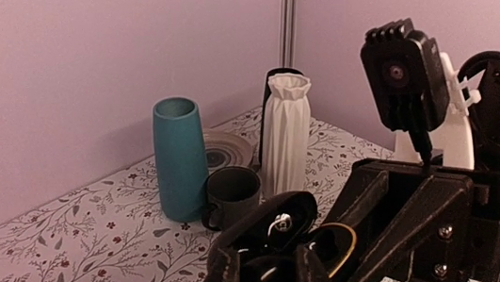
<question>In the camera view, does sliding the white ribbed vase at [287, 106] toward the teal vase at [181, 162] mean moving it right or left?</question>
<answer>left</answer>
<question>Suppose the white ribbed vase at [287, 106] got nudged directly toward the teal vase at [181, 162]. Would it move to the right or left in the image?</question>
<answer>left</answer>
